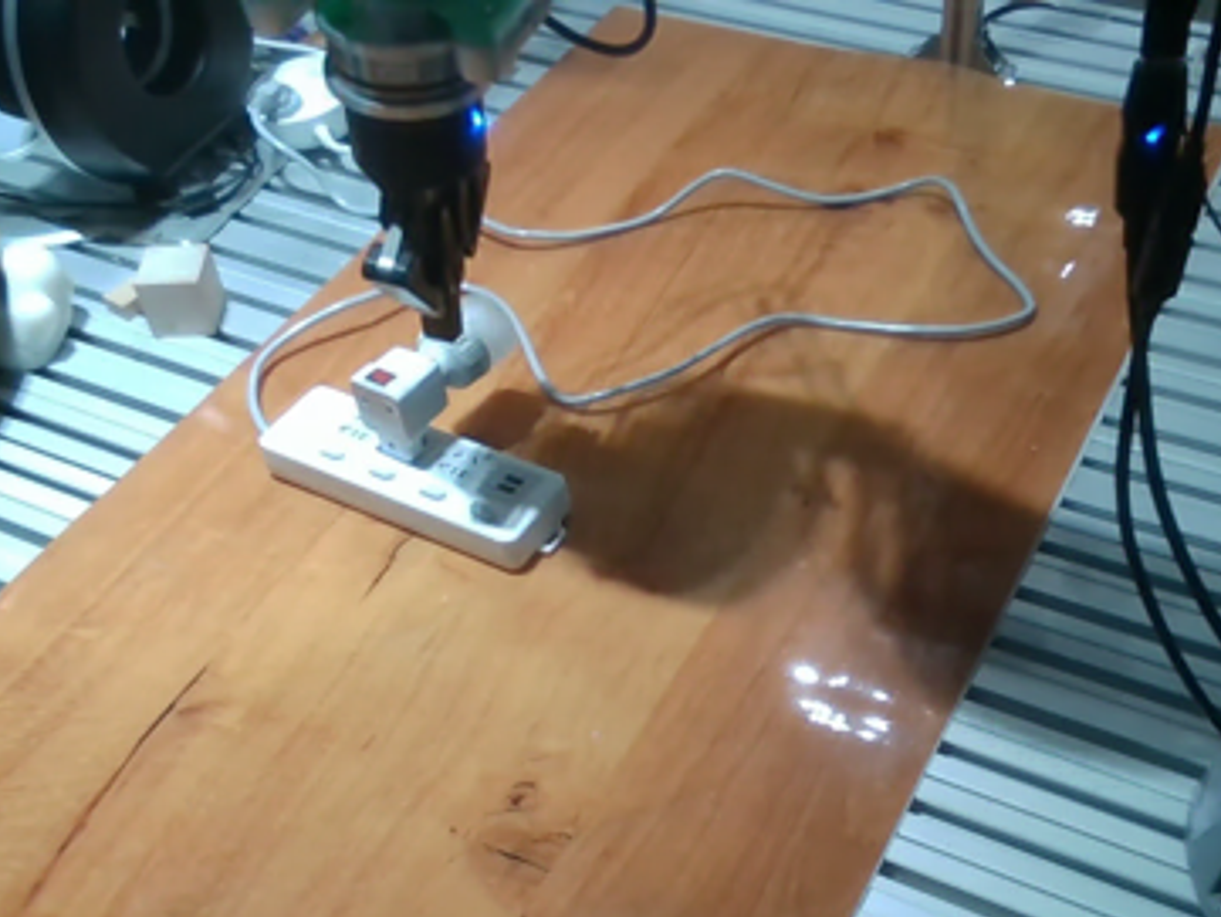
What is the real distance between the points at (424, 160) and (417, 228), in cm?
4.6
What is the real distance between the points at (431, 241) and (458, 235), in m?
0.030
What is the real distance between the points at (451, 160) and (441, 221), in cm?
4.6
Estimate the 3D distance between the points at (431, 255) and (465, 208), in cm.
3.5
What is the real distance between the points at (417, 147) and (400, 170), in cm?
1.9
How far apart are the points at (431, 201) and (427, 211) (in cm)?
0.6
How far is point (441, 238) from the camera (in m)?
0.896
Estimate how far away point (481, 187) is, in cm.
94.5
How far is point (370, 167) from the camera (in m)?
0.853
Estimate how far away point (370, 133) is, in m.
0.836
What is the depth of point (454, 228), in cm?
92.2
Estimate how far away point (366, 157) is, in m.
0.850
